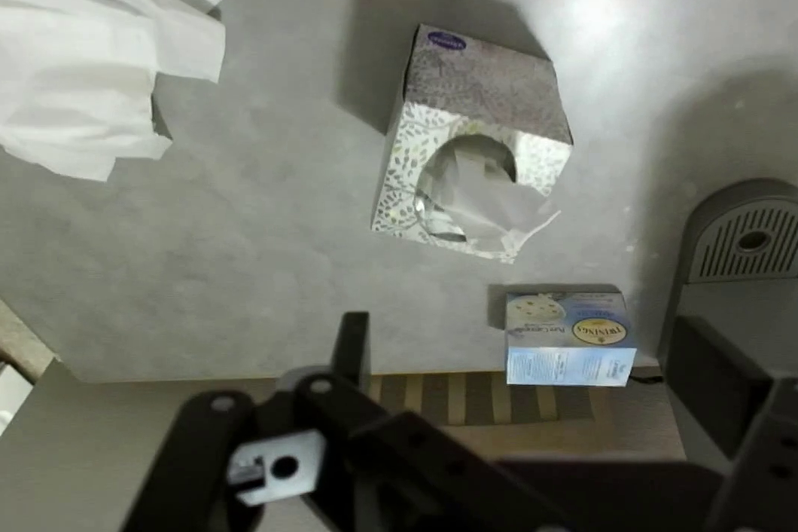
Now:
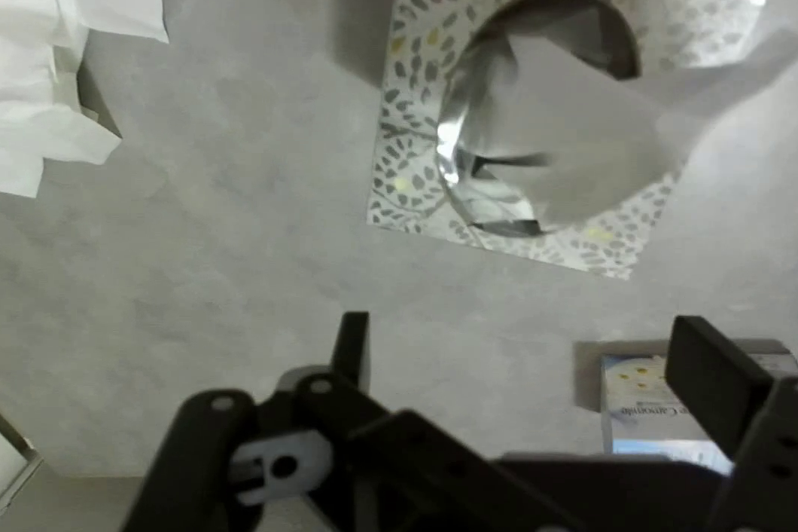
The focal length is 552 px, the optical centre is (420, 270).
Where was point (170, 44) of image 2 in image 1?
[219, 83]
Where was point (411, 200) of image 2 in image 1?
[398, 221]
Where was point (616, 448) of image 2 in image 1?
[510, 353]
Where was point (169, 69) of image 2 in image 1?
[215, 99]
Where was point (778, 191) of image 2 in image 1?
[612, 198]
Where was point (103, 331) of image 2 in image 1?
[137, 273]
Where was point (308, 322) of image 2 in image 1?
[303, 269]
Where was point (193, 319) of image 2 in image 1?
[213, 265]
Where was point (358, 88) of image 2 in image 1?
[351, 122]
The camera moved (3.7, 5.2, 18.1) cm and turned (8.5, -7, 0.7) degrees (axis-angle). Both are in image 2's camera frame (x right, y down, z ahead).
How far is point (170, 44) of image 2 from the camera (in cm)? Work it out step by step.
Same point in image 1: (219, 83)
Lens distortion: small
Corrected for the turn = (219, 83) rotated by (-8.5, 7, -0.7) degrees = (297, 177)
Parallax in y = 177 - 44 = 133 px
Pixels from centre = 177 - 270 = -93 px
Depth = (focal length * move down - pixels from centre * move ahead) / parallax = (552 * 5.2 - (-93) * 18.1) / 133 = (2870.4 - (-1683.3)) / 133 = 4553.7 / 133 = 34.2 cm
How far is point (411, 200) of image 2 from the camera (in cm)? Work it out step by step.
Same point in image 1: (398, 221)
Lens distortion: small
Corrected for the turn = (398, 221) rotated by (-8.5, 7, -0.7) degrees = (466, 303)
Parallax in y = 303 - 200 = 103 px
Pixels from centre = 303 - 270 = 33 px
Depth = (focal length * move down - pixels from centre * move ahead) / parallax = (552 * 5.2 - 33 * 18.1) / 103 = (2870.4 - 597.3) / 103 = 2273.1 / 103 = 22.1 cm
